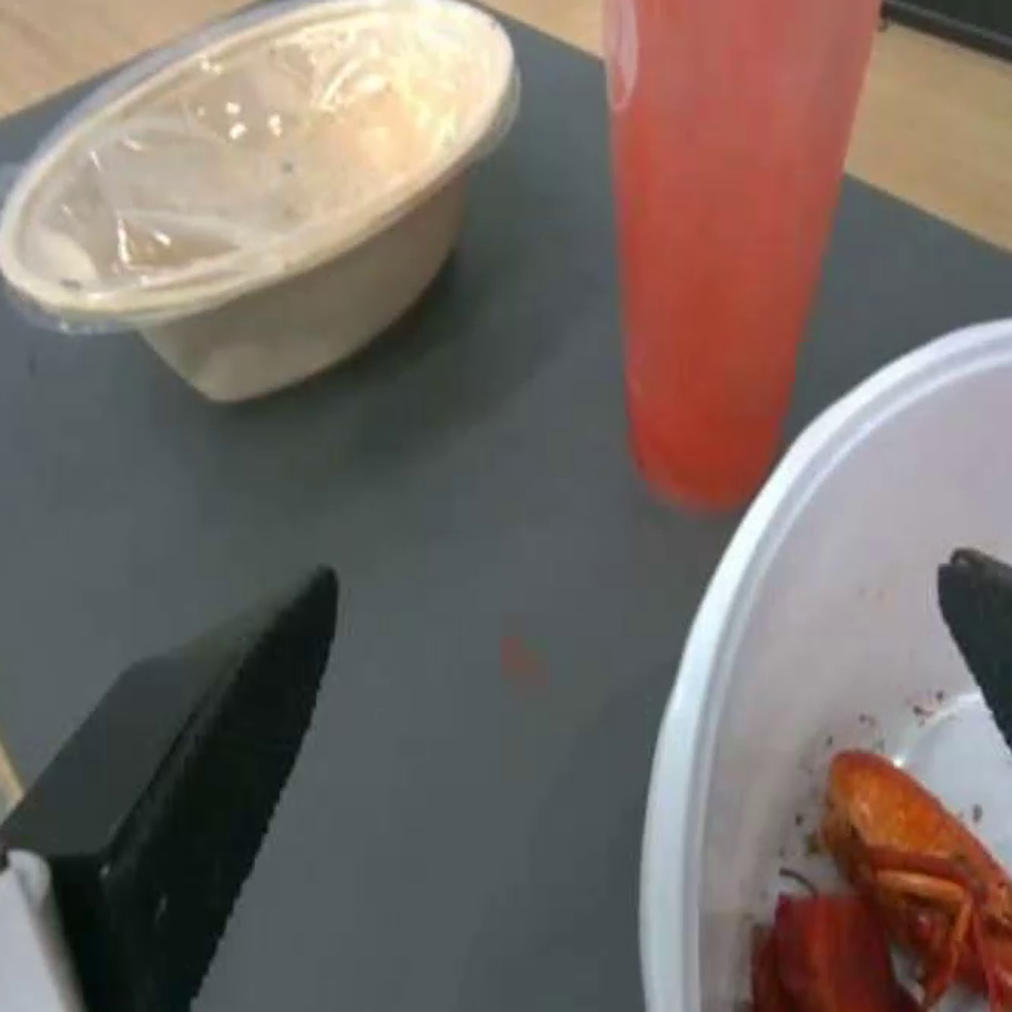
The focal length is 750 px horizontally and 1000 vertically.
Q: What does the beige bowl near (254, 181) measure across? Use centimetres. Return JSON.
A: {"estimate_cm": 19.7}
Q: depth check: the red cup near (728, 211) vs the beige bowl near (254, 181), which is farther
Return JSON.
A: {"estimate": "beige bowl"}
